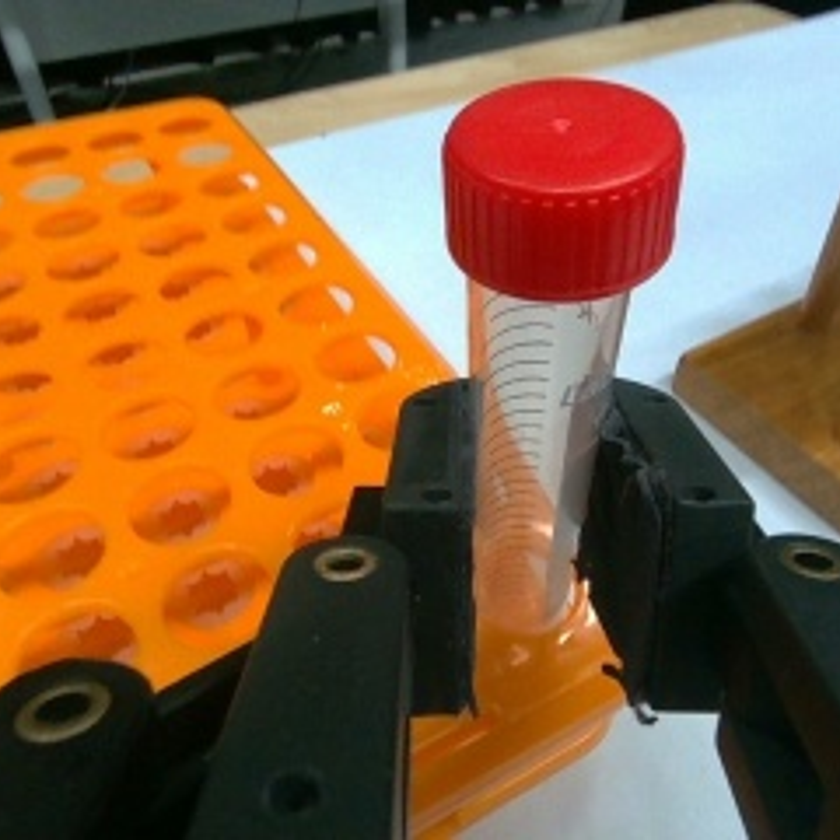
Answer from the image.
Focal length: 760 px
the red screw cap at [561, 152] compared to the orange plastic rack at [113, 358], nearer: the red screw cap
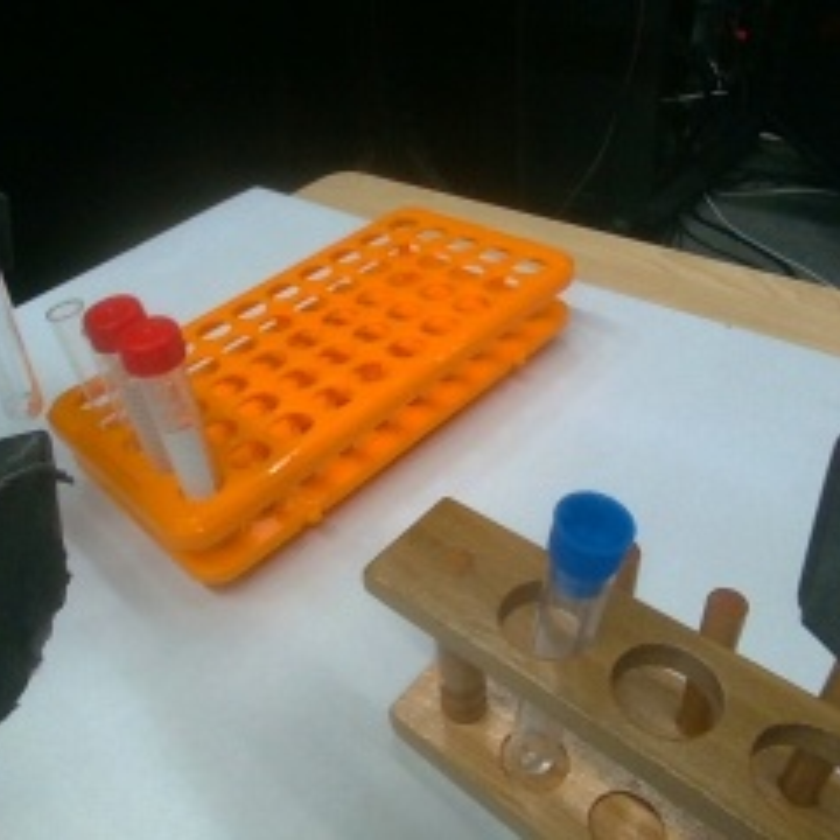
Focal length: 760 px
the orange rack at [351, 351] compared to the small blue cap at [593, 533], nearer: the small blue cap
